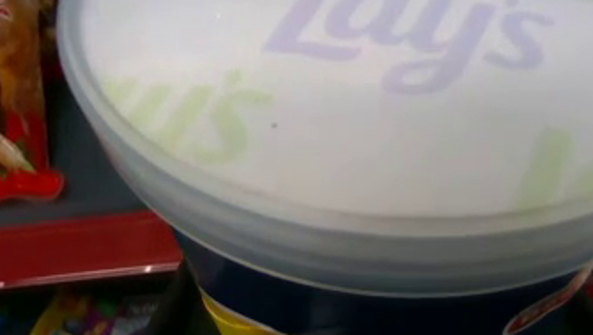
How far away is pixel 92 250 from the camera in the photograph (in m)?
0.337

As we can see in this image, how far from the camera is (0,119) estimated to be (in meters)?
0.357

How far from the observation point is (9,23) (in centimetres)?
38.6

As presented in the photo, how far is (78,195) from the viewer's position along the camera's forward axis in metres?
0.352

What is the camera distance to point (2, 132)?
353mm

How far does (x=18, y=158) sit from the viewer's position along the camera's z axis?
352mm

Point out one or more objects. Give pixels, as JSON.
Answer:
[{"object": "white lid", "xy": [409, 46]}]

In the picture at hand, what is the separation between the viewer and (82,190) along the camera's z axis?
1.166 feet
